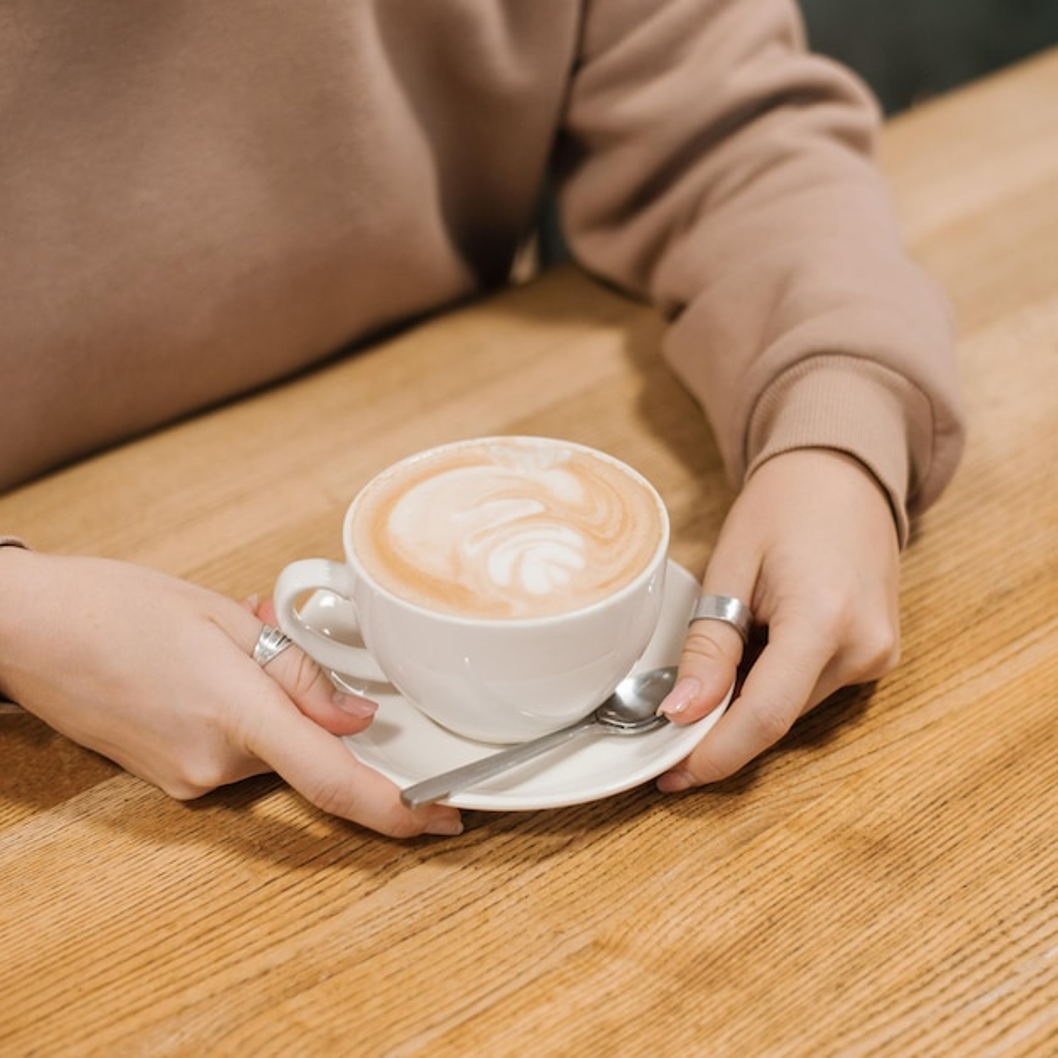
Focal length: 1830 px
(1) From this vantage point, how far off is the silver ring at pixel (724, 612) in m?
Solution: 0.645 m.
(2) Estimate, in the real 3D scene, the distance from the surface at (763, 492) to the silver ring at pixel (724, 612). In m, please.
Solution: 0.070 m.
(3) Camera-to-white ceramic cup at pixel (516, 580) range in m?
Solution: 0.592 m.
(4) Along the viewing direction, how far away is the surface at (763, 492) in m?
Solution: 0.696 m.
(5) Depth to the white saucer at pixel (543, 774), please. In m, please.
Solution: 0.610 m.
